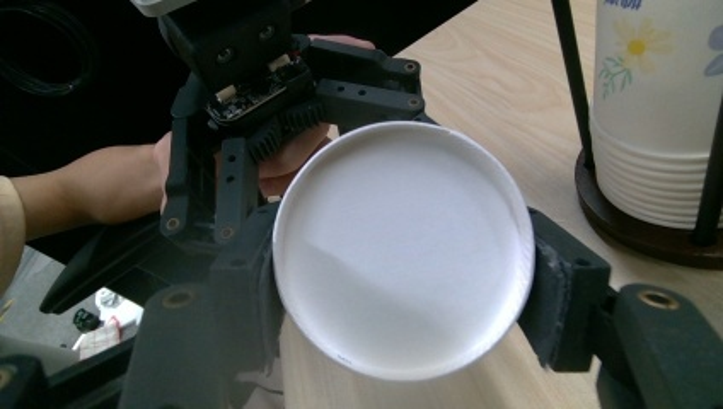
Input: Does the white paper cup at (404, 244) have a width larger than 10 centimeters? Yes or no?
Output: no
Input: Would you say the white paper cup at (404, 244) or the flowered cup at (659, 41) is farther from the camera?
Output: Comparing the flowered cup at (659, 41) and the white paper cup at (404, 244), the more distant object is the flowered cup.
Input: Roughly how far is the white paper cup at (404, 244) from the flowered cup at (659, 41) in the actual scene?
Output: The real-world distance between the white paper cup at (404, 244) and the flowered cup at (659, 41) is approximately 11.2 centimeters.
